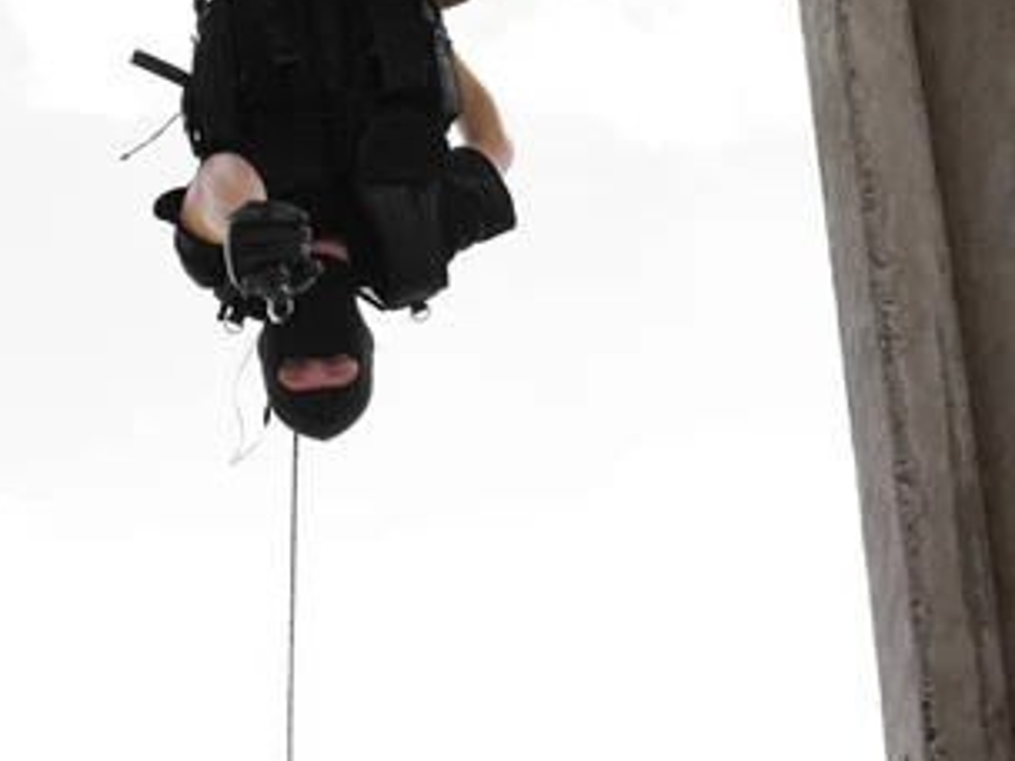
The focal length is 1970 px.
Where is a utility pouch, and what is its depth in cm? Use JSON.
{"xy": [405, 205], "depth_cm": 263.4}
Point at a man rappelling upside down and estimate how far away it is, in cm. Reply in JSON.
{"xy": [332, 8], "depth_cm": 262.6}
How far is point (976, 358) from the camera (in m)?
1.658
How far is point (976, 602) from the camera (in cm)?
162.0
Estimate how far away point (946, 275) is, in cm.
168.1
